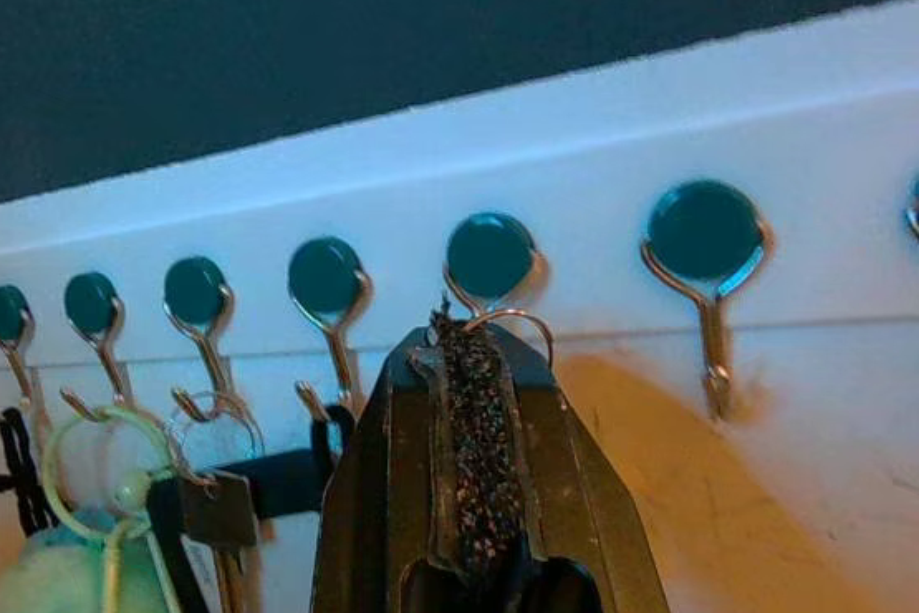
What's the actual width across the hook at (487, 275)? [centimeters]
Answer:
around 2.1 cm
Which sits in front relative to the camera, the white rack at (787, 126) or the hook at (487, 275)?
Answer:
the white rack
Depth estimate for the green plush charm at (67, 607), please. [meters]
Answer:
around 0.182 m
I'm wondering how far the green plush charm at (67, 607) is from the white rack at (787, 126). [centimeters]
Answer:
around 21.1 cm
